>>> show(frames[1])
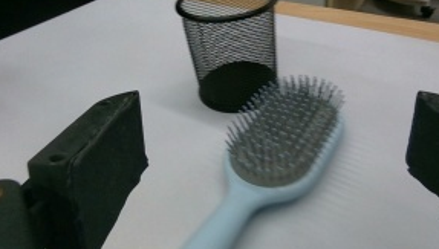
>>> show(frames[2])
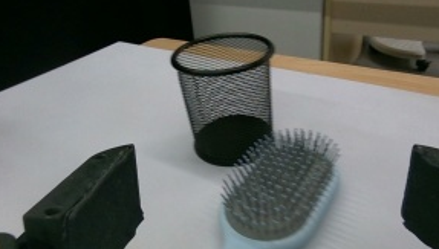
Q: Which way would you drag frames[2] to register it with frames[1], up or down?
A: up
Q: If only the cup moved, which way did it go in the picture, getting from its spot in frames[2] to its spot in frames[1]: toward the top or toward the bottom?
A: toward the top
